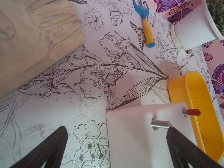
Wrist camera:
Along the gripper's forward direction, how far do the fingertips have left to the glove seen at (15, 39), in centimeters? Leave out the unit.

10.2

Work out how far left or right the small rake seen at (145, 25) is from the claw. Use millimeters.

98 right

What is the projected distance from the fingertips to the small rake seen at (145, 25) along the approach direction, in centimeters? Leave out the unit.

32.9

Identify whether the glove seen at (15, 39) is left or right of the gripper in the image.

left

